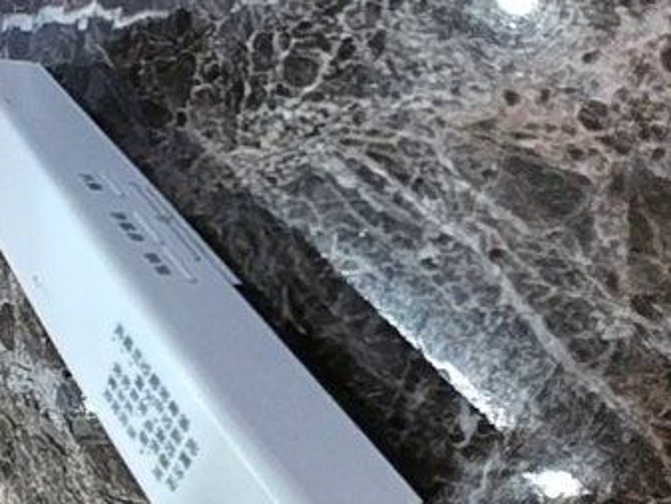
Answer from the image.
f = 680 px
- Tell me how far into the scene the point at (156, 178) sits, measured from the camera. Report lengths in m.
- 0.141 m
- How distant is the point at (271, 88) from the point at (196, 293) (m)?
- 0.038 m
- Find the depth of the point at (114, 311). Report lengths in m.
- 0.108 m
- Report the depth value at the point at (271, 88). Report lengths in m.
- 0.118 m
- Is it the point at (196, 293) or the point at (355, 487) that's farther from the camera?
- the point at (196, 293)
- How much distance separates the camera from the point at (383, 242) (m)?
- 0.105 m
